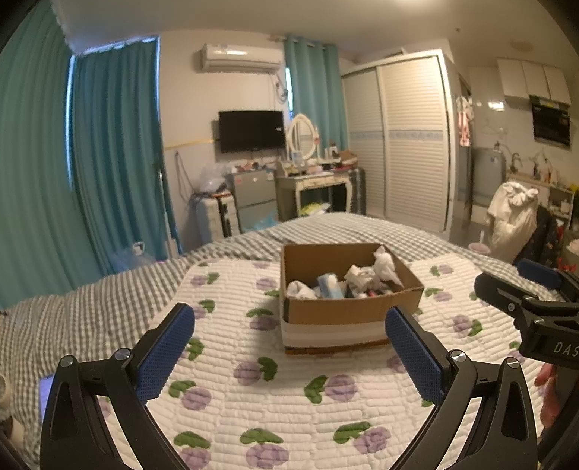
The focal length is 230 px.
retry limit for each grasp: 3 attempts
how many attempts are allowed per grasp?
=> 3 attempts
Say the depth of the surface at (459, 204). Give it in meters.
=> Roughly 2.08 meters from the viewpoint.
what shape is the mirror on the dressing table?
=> the mirror is oval.
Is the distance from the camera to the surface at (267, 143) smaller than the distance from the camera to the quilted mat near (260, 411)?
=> Nope
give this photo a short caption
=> open box on a floral quilt in a bedroom
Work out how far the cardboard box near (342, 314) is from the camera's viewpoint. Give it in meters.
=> 0.29 meters, roughly.
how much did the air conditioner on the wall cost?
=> i can't tell its price from the photo.
